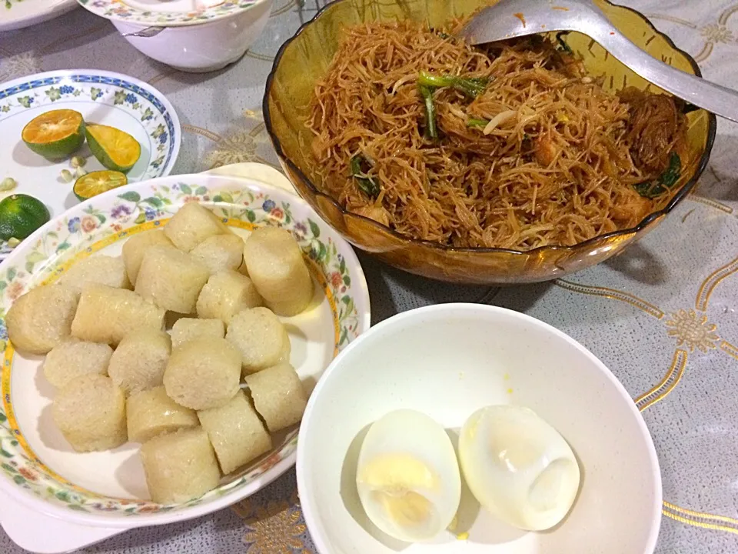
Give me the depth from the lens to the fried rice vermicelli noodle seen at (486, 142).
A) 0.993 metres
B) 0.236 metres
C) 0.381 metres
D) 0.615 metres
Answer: C)
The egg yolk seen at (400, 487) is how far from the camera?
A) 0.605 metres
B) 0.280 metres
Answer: B)
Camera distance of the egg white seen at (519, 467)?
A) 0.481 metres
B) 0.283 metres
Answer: B)
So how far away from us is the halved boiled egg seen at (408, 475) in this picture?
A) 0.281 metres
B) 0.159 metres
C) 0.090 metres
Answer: A)
